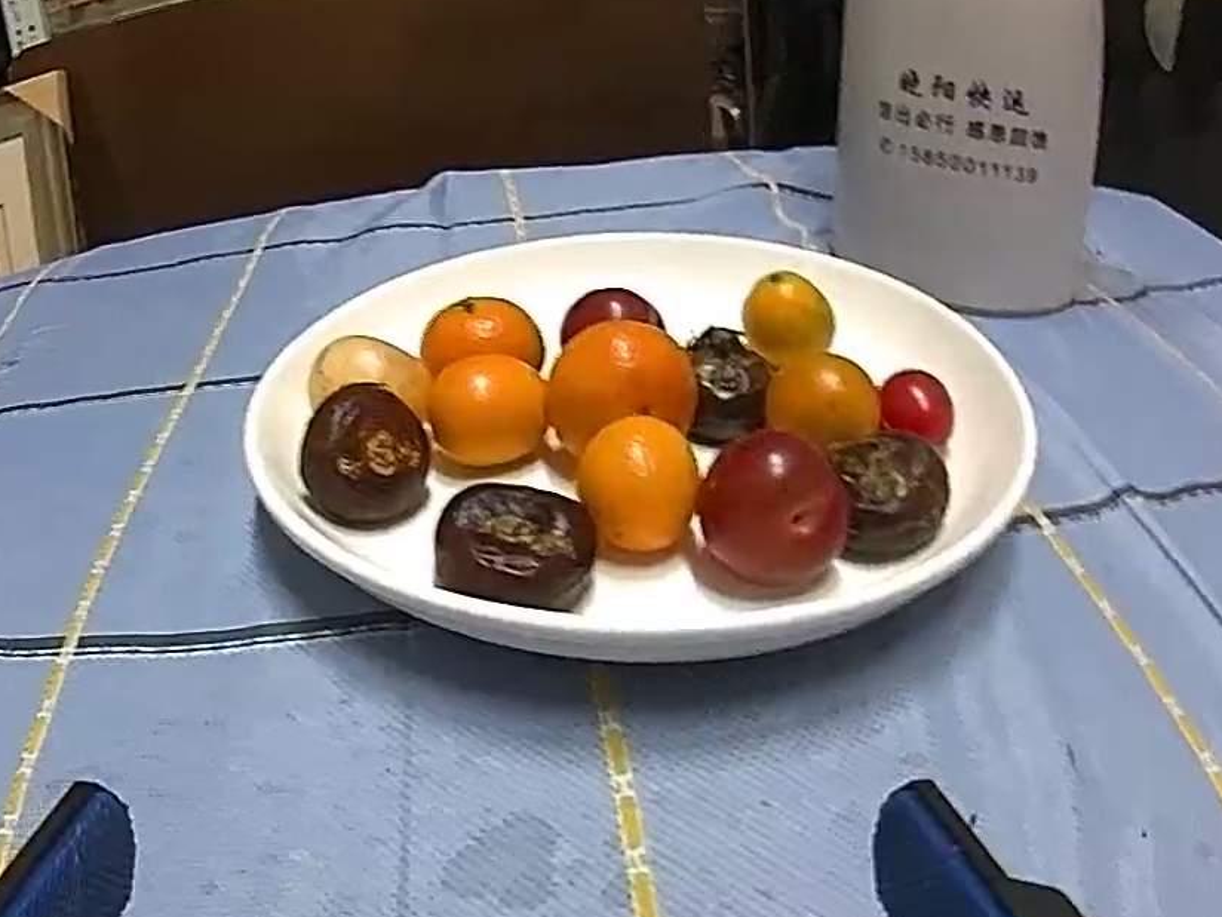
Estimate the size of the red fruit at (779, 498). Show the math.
Real span ~ 3.9 cm
Endpoints: (740, 578), (808, 443)
Apparent span = sqrt((808 - 740)**2 + (578 - 443)**2) = 151 px
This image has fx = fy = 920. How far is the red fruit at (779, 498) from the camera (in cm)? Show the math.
Depth = focal length * real span / apparent span = 920 * 3.9 / 151 = 23.8 cm
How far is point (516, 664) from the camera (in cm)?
23.9
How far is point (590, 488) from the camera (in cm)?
24.6
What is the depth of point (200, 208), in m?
1.071
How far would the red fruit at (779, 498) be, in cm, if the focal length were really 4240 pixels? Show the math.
Depth = focal length * real span / apparent span = 4240 * 3.9 / 151 = 109.5 cm
